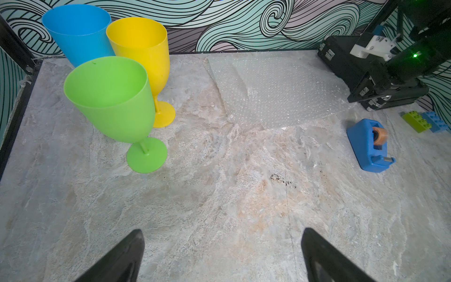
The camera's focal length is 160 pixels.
Where would you grab the green goblet @ [107, 86], its right or left side, to pull it in toward the middle of the image?
Right.

Assuming grippers parked at each side edge of the image and the closer one picks things up, will the left gripper pick up the green goblet @ [107, 86]?
Yes.

